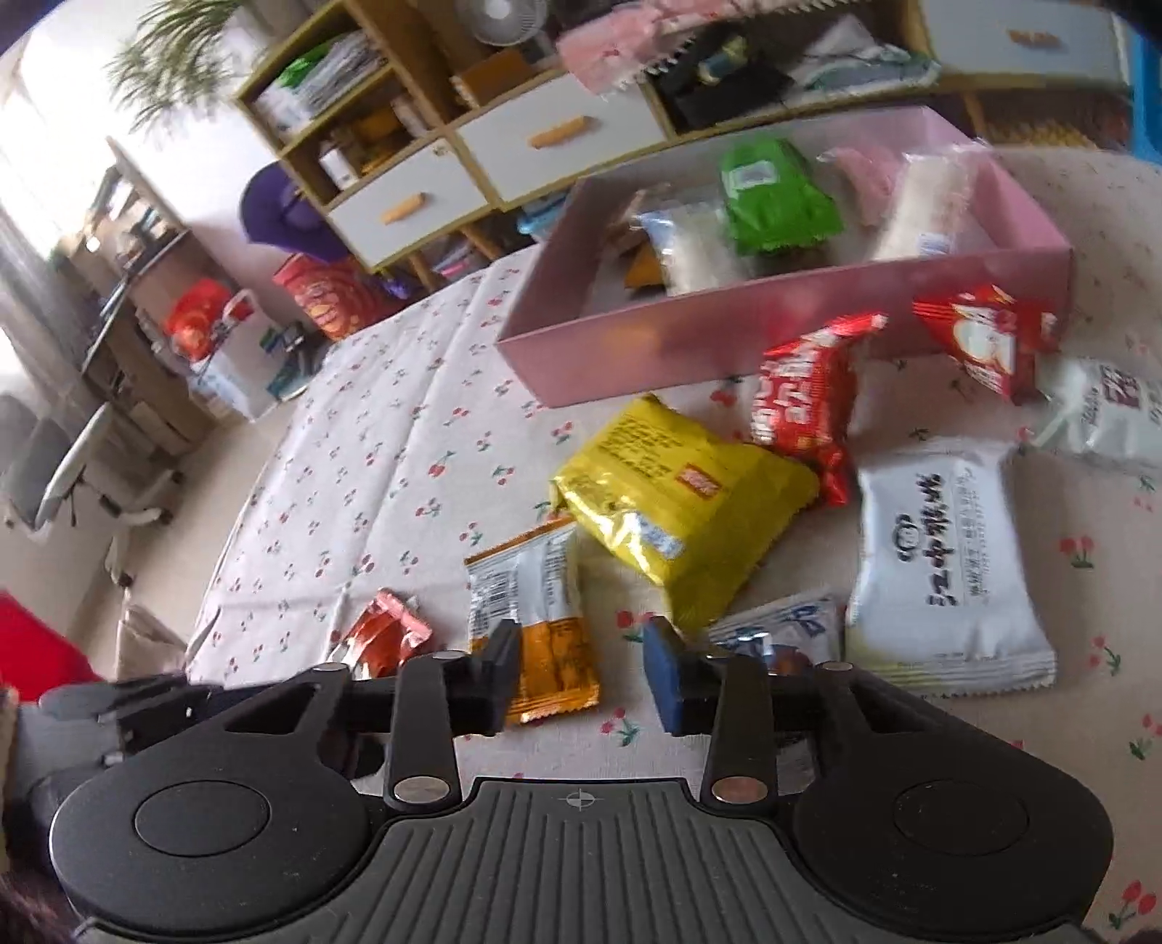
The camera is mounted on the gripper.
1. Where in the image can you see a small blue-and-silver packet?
(780, 631)
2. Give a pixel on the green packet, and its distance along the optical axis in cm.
(773, 196), 22.2 centimetres
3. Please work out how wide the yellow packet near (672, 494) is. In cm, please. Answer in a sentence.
The real-world width of the yellow packet near (672, 494) is close to 5.4 centimetres.
